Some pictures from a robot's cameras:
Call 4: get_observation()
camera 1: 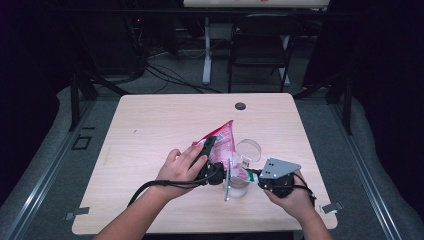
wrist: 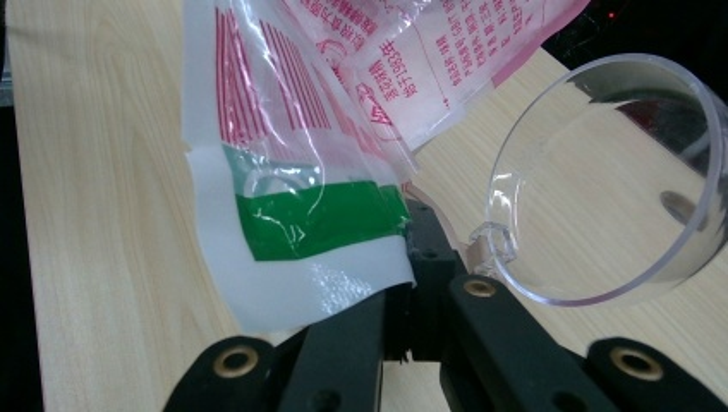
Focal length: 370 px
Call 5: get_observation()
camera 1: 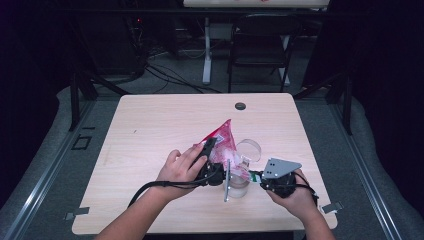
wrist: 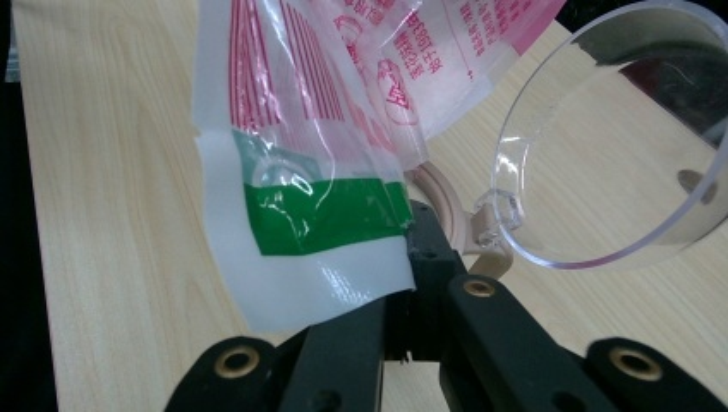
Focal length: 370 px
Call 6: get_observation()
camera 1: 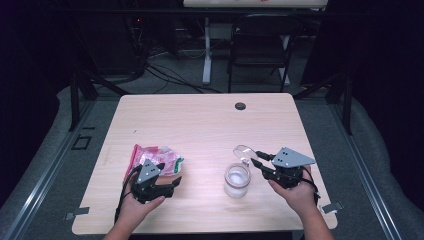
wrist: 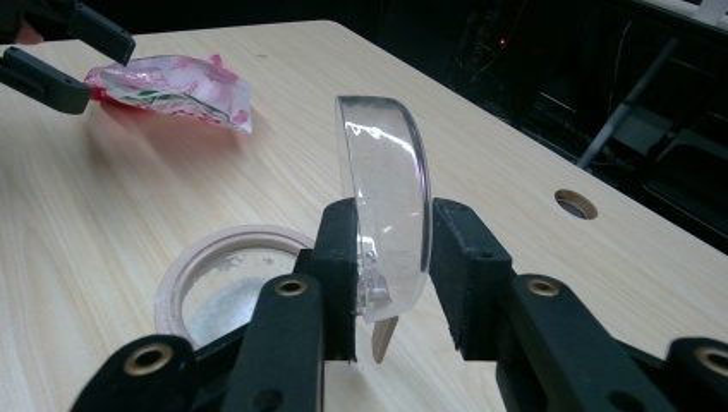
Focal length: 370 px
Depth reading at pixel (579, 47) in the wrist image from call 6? 178.2 cm
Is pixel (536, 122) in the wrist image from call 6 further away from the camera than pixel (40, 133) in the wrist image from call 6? yes
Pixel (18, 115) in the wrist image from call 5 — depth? 26.6 cm
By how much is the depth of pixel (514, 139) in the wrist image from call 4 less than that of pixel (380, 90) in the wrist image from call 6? 38.5 cm
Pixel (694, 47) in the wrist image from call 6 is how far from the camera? 121.9 cm
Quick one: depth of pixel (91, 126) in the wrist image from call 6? 35.8 cm
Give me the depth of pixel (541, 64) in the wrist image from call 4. 50.4 cm
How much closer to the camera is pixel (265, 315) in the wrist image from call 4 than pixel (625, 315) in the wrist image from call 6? 24.6 cm
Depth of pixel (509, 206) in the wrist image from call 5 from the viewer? 14.4 cm
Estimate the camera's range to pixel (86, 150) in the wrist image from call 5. 24.4 cm
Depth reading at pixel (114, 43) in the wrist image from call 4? 33.2 cm
